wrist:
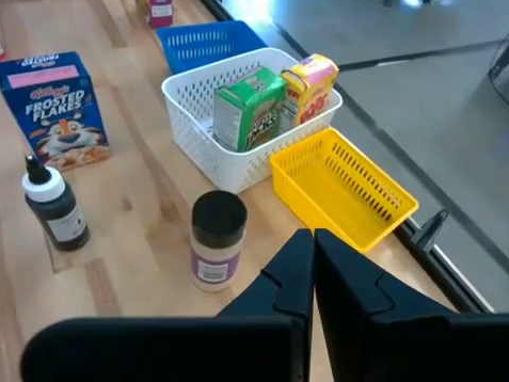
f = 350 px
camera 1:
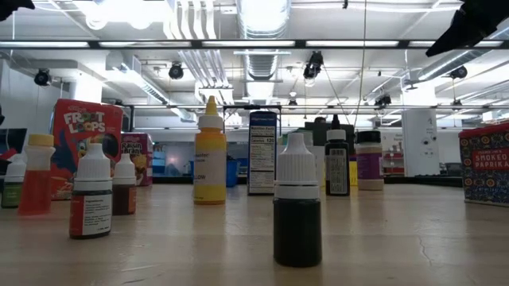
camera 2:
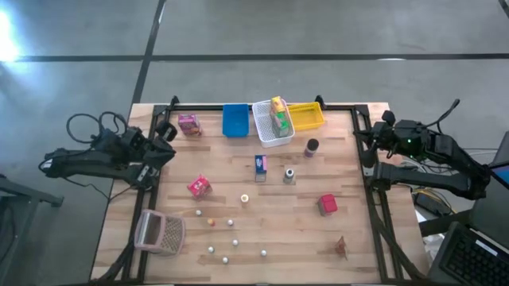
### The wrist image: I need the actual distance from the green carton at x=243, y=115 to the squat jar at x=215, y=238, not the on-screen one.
Estimated: 13.6 cm.

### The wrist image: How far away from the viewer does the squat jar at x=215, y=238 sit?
It's roughly 26.9 cm from the lens.

